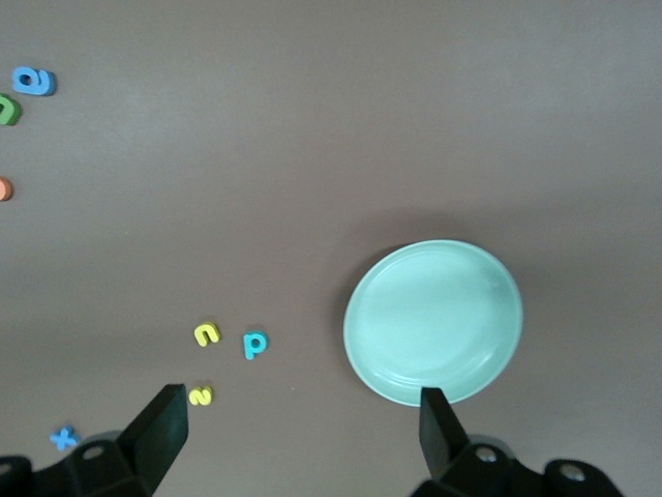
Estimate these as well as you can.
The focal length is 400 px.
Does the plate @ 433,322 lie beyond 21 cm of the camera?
Yes
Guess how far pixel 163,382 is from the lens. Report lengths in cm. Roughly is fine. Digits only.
47
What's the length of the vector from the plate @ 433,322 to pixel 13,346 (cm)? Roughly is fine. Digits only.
48
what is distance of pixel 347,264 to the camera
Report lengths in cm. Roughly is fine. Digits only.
44
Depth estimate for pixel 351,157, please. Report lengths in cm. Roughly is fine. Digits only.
42
